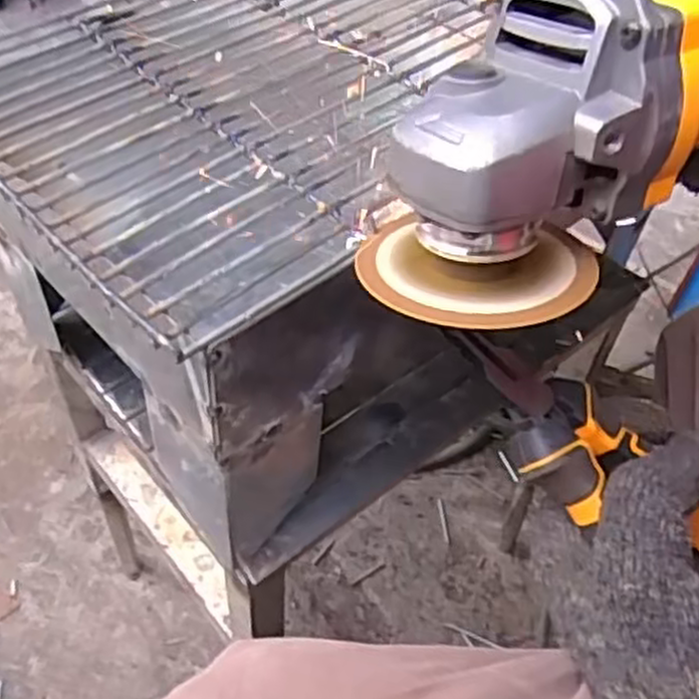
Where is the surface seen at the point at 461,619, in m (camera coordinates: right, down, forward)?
(0.114, 0.277, 0.782)

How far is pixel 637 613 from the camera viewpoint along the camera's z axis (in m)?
0.258

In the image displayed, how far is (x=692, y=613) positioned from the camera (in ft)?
0.840

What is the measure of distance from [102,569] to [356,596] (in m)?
0.266

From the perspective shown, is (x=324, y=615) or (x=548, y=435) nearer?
(x=548, y=435)

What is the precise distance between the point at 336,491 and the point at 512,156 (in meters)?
0.249

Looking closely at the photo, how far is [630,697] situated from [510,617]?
544 millimetres

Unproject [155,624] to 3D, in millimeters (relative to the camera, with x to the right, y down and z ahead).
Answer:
(-196, 276, 755)

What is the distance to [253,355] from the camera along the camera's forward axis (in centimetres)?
27.6

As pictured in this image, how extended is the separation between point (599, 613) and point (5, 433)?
801 millimetres

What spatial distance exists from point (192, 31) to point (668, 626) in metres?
0.343

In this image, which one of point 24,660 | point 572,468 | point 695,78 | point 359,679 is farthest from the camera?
point 24,660

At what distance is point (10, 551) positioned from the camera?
0.796m

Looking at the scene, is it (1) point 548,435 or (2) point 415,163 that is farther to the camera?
(1) point 548,435

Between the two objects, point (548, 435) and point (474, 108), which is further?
point (548, 435)

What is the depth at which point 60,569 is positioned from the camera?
2.575 ft

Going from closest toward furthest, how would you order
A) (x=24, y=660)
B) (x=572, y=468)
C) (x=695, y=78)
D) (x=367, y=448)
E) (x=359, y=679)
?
(x=695, y=78)
(x=359, y=679)
(x=572, y=468)
(x=367, y=448)
(x=24, y=660)

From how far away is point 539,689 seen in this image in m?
0.290

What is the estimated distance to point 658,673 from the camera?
0.843ft

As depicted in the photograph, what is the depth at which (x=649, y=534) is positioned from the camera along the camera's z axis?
0.867 feet

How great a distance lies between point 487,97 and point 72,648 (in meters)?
0.700

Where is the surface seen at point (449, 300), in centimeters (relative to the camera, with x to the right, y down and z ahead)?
(3.2, -1.6, 24.6)

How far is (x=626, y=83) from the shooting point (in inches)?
8.74
